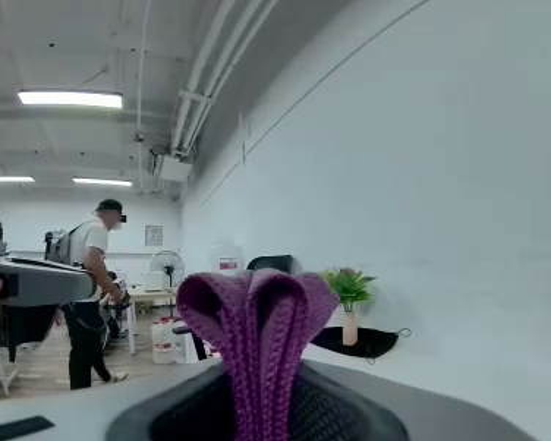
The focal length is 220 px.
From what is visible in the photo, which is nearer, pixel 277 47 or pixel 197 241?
pixel 277 47

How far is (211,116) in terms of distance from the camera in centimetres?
343.1

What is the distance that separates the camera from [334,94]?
1151 millimetres

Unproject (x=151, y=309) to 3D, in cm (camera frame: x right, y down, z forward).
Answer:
(-255.4, 179.7, 394.3)

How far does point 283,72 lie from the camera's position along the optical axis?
1.638 meters

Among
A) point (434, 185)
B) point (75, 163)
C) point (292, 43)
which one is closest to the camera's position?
point (434, 185)

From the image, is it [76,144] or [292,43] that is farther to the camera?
[76,144]

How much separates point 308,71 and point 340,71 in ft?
1.093

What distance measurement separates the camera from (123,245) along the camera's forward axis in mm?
4450

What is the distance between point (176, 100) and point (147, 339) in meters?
3.508

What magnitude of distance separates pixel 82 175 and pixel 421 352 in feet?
19.128

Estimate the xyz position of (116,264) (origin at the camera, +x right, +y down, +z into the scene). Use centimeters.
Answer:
(-361.2, 92.5, 429.5)

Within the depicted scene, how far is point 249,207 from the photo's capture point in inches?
77.34

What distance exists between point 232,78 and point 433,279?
3195mm

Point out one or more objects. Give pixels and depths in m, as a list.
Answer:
- folded cloth (258,364): 0.076 m

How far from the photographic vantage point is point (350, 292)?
742 mm

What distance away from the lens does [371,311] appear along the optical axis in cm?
85.0

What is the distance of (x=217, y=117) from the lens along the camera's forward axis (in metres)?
3.112
